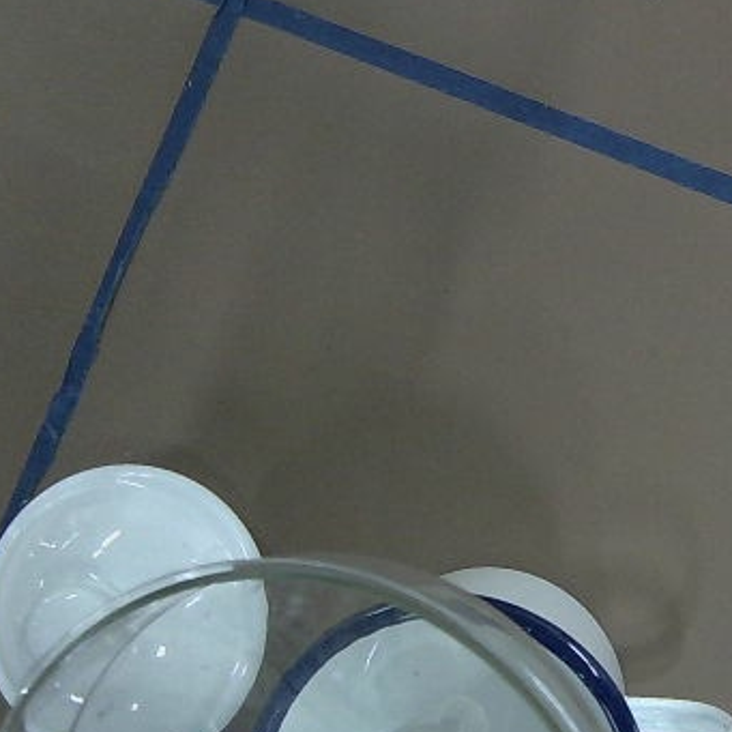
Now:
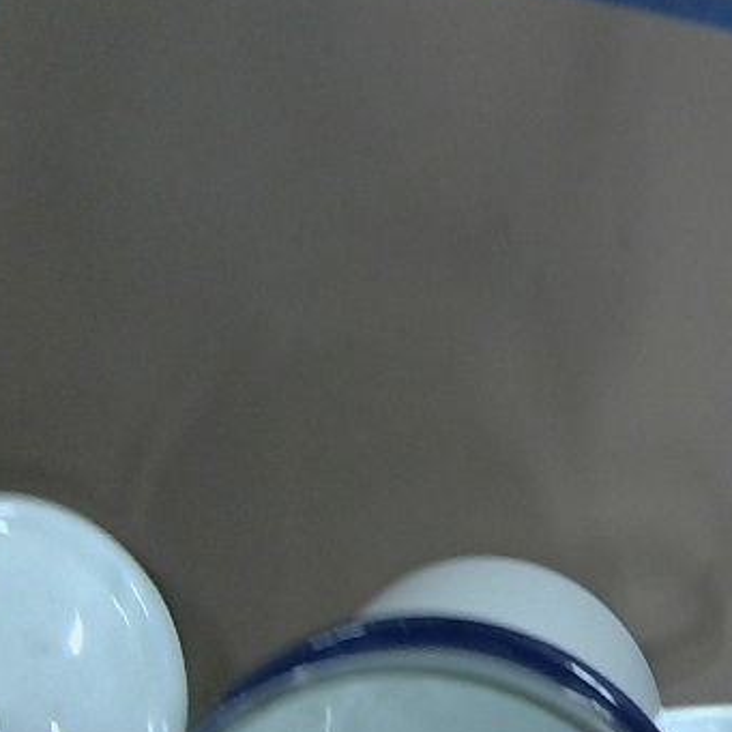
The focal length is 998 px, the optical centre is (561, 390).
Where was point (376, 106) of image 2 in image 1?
out of view
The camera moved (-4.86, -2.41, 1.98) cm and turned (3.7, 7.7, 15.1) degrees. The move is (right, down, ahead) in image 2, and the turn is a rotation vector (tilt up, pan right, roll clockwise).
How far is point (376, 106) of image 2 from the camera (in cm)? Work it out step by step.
Same point in image 1: out of view, so can't triangulate
Depth: about 31.1 cm
